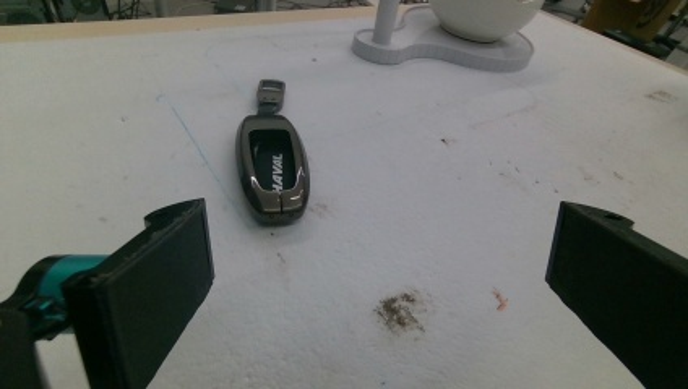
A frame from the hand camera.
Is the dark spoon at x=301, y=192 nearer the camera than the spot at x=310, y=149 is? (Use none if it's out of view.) none
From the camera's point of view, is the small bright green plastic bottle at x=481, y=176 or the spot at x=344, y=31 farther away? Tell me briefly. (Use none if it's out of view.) none
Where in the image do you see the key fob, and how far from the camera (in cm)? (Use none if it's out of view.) x=273, y=167, 19.8 centimetres
